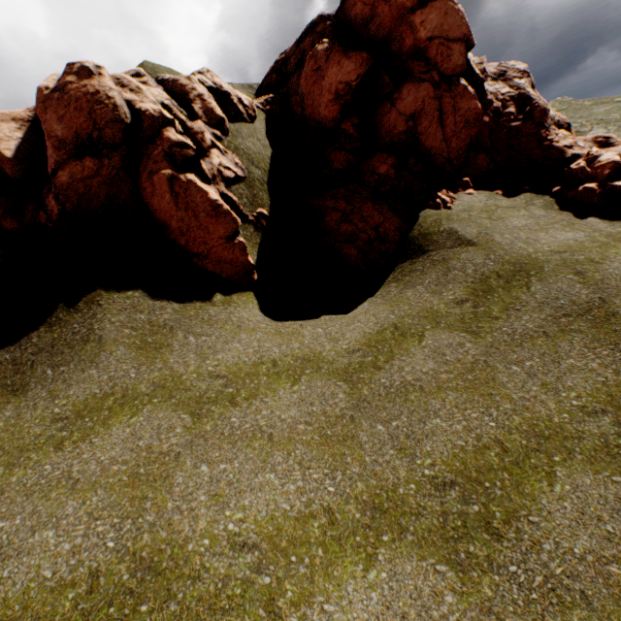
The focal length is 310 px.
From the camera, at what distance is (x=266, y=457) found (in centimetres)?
523

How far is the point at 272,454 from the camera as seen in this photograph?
208 inches

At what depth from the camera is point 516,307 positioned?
7.18 m

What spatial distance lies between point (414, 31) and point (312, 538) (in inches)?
562

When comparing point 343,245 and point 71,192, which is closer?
point 71,192

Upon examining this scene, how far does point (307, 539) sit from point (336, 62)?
13952 mm

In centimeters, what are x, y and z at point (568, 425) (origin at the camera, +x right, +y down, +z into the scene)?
(437, 195, 527)

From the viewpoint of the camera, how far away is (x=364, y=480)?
5008 millimetres

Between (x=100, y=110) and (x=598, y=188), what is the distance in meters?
14.3

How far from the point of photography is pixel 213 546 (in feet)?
13.6

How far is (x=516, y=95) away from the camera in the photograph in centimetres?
1232

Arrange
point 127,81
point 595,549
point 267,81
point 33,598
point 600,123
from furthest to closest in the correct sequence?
point 600,123
point 267,81
point 127,81
point 595,549
point 33,598

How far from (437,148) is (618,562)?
1207cm

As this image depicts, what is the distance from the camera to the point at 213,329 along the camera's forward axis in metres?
7.69

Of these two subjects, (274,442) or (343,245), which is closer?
(274,442)

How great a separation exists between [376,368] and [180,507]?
4.29m

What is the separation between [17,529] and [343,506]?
4.63 meters

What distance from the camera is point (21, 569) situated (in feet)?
13.2

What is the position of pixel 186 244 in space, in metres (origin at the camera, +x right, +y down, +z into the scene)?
(-3.46, -1.86, 8.70)

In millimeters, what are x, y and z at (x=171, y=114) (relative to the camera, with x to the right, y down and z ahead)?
(-4197, -5923, 9359)

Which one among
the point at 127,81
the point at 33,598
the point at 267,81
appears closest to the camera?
the point at 33,598

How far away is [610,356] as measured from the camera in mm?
5965
